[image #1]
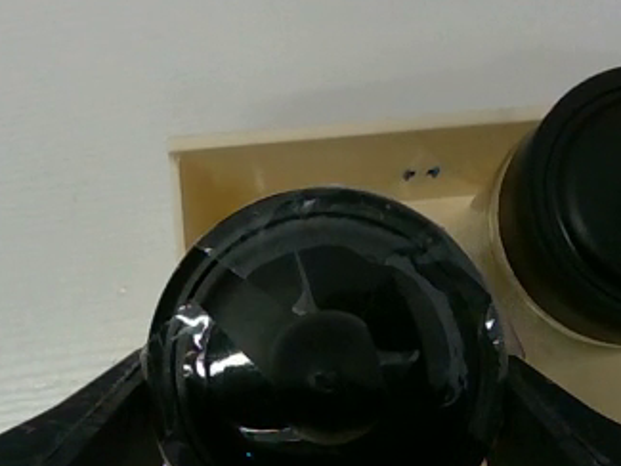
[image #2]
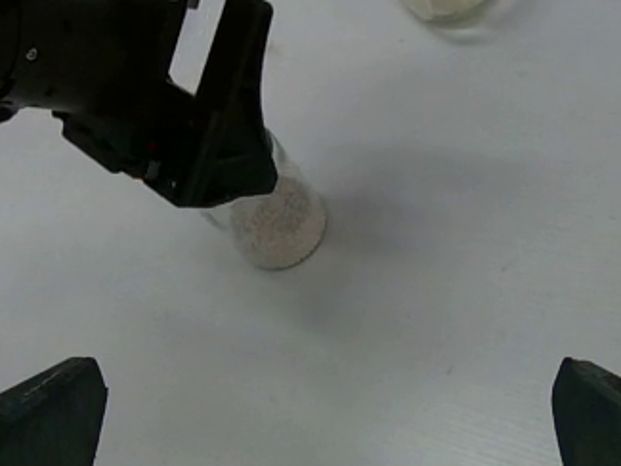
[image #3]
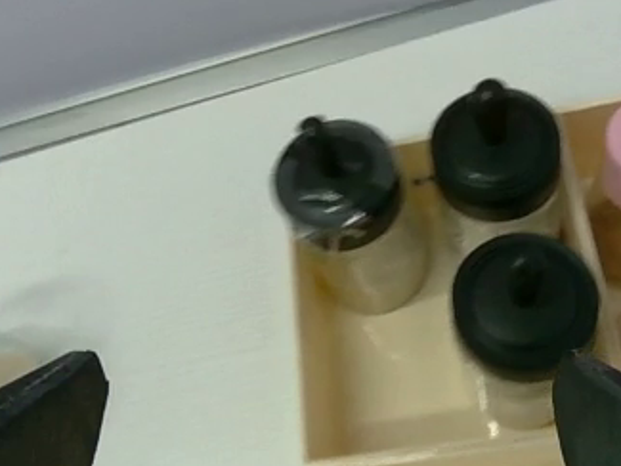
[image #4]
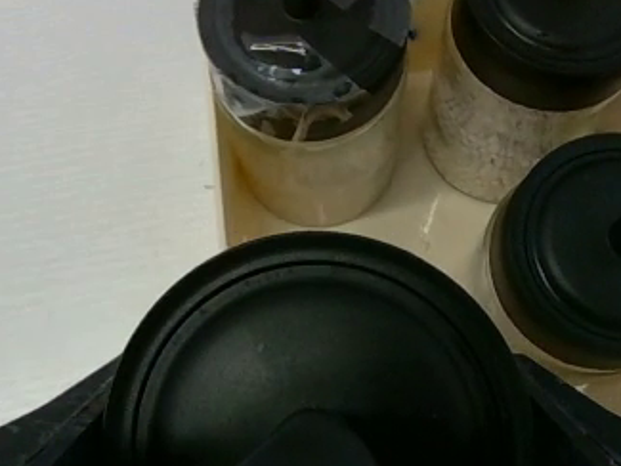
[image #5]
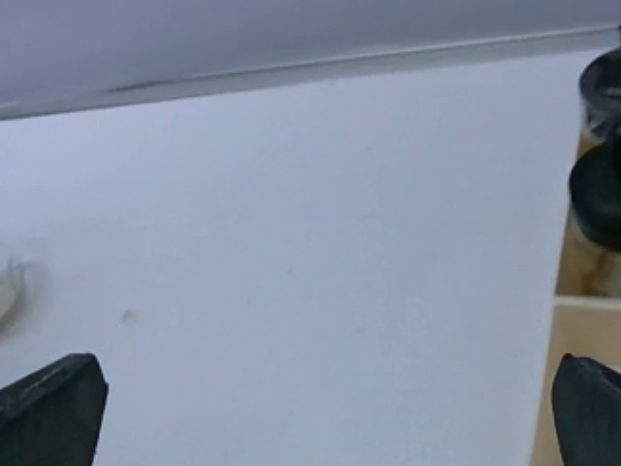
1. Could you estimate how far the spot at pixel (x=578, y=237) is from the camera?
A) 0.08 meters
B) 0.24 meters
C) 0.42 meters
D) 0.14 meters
C
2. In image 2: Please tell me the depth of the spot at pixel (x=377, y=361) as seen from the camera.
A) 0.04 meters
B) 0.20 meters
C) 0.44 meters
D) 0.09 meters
C
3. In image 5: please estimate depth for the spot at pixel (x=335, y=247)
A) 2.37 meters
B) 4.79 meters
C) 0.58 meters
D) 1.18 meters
C
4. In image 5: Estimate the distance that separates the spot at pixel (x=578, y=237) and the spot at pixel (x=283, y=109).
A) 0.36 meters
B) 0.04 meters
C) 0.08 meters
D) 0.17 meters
A
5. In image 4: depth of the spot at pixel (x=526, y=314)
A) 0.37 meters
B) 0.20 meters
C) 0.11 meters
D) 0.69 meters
B
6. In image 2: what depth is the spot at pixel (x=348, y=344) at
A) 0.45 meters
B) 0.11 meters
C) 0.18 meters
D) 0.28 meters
A
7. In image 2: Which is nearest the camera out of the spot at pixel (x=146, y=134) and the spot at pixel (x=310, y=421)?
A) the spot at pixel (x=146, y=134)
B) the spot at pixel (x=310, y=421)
A
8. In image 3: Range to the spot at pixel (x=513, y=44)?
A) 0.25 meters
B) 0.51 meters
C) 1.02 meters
B
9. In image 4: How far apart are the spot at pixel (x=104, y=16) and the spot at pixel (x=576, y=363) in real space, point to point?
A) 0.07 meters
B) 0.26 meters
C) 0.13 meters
B
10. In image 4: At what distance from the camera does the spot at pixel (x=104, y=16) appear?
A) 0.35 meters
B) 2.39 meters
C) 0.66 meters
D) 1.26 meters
A
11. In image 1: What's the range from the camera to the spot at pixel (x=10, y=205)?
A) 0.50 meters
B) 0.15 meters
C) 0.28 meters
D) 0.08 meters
C
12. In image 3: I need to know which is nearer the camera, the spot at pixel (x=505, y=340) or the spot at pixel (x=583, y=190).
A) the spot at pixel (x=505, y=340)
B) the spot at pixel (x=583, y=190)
A
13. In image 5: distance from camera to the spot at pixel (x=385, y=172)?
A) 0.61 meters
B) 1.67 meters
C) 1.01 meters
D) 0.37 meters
A
